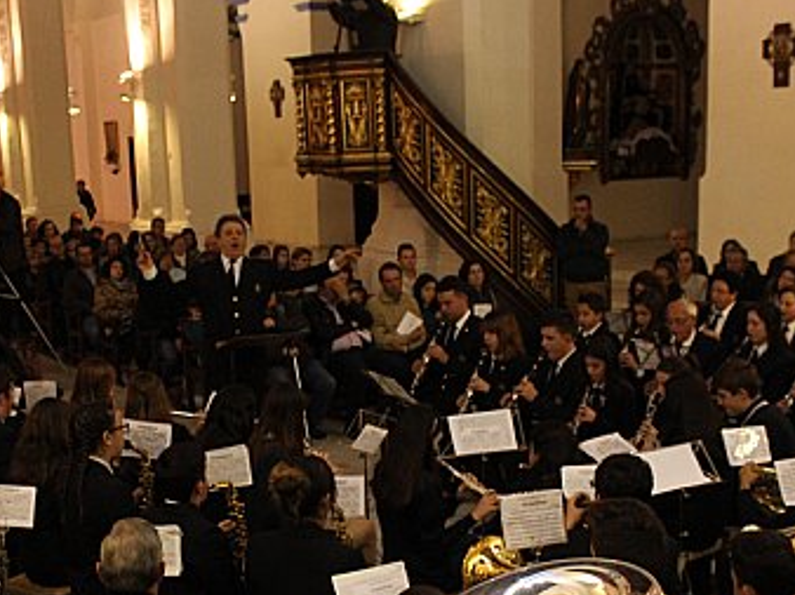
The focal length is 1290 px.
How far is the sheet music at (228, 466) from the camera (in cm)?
590.6
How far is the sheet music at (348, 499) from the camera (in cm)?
575.0
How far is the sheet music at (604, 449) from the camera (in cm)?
616.0
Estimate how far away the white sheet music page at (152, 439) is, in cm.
660.9
